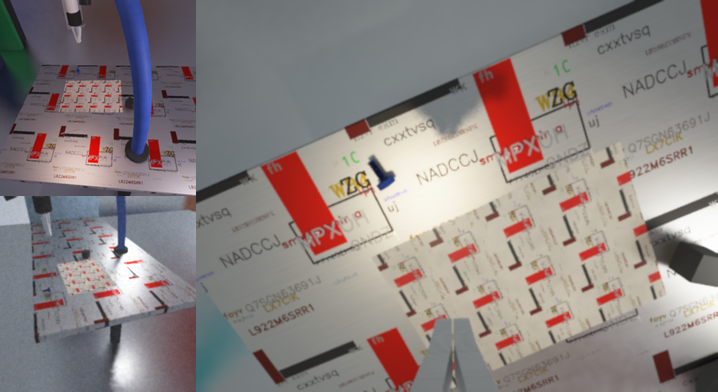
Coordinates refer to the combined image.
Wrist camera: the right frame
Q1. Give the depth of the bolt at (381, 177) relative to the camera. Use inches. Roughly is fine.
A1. ~13 in.

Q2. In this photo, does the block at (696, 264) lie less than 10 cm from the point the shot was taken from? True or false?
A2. False.

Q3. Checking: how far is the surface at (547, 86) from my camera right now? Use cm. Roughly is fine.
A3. ~32 cm.

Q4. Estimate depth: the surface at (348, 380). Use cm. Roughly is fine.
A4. ~40 cm.

